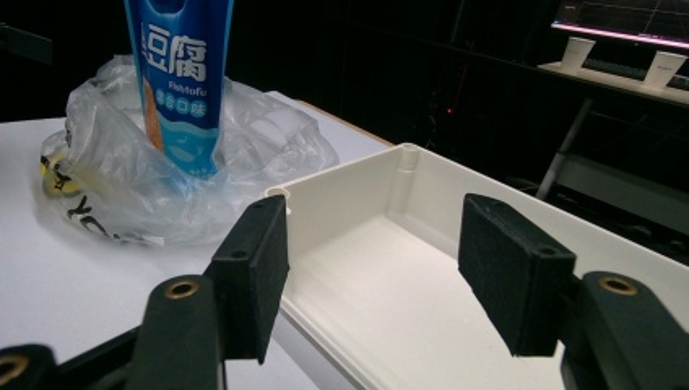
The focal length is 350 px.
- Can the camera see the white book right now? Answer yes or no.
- no
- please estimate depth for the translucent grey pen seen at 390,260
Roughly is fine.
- not in frame
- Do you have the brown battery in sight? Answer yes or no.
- no
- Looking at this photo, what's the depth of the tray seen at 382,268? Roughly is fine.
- 32 cm
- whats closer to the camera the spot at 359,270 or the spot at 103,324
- the spot at 103,324
